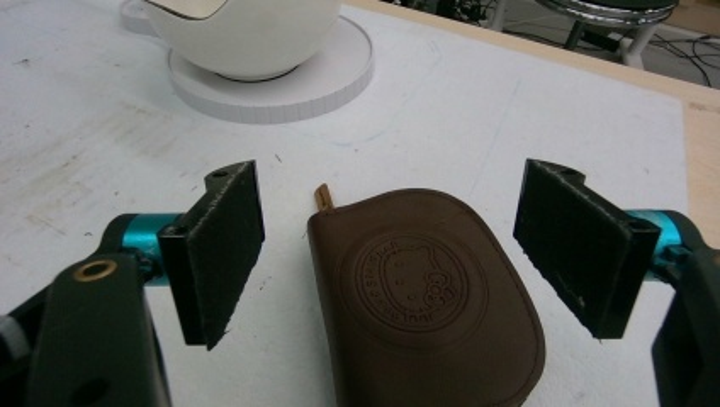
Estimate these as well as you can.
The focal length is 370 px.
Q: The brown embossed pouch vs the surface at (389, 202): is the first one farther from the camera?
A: No
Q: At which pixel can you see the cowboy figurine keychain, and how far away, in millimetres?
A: Not visible
